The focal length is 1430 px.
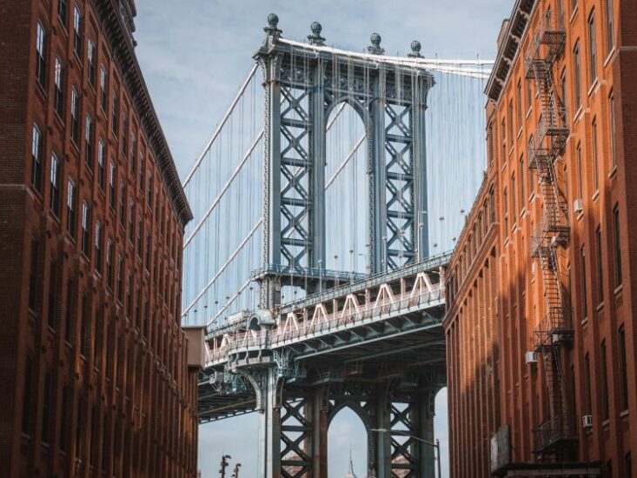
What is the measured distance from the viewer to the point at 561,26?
47118mm

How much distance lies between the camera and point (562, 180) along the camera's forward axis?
155 ft

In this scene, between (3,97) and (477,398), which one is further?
(477,398)

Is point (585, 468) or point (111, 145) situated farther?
point (111, 145)

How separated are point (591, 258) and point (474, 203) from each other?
3206cm

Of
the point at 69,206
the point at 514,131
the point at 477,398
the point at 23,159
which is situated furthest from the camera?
the point at 477,398

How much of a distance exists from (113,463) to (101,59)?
643 inches

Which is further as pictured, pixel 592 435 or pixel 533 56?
pixel 533 56

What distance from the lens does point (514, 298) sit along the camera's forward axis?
5879 cm

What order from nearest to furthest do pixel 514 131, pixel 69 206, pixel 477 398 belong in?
pixel 69 206 → pixel 514 131 → pixel 477 398

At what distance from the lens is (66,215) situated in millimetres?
46072

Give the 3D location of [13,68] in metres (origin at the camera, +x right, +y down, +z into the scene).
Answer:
(-8.37, -4.69, 39.80)

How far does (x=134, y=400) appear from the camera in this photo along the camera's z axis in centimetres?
6551

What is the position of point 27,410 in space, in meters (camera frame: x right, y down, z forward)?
(-8.20, 4.84, 40.82)

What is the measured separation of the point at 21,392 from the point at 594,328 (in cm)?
1634

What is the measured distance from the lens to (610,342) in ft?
129

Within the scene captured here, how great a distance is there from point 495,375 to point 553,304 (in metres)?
21.0

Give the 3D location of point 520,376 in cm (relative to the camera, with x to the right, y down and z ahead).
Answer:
(798, 543, 5622)

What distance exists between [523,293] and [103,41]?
19002 mm

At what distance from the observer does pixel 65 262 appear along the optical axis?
150 feet

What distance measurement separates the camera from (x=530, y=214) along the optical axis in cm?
5270

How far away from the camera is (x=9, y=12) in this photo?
40.3 m

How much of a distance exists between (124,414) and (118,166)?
35.2ft
